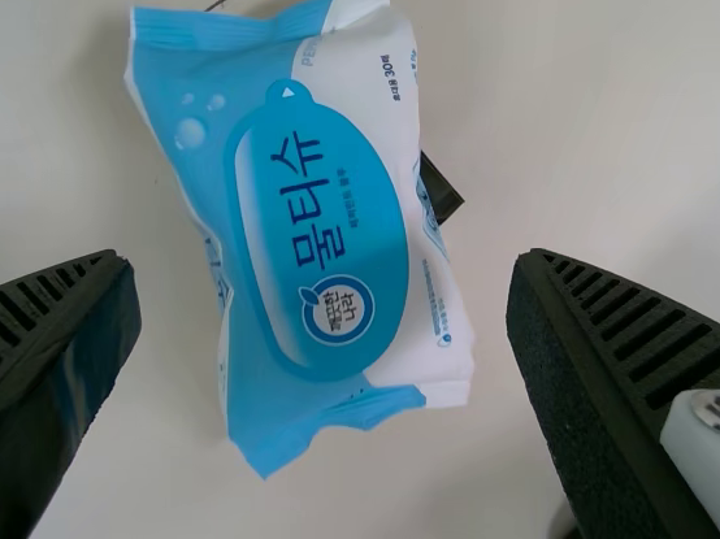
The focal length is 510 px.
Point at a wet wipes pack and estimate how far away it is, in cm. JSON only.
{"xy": [282, 117], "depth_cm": 13.5}
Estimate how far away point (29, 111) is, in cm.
16.9
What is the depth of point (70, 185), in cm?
17.3
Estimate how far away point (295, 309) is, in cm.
13.5
